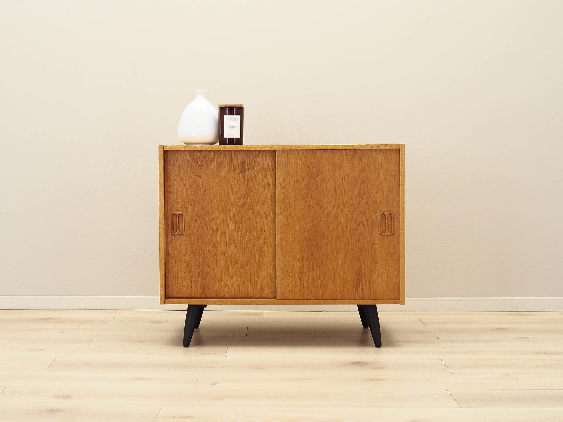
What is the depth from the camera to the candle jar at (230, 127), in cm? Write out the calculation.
Opposite edges: (230, 104), (230, 144)
Actual size across the view ≈ 14.5 cm
Size in pixels = 144 - 104 = 40 px
Focal length ≈ 550 px
Distance = focal length × actual size / size in pixels = 550 × 14.5 / 40 = 199.4 cm
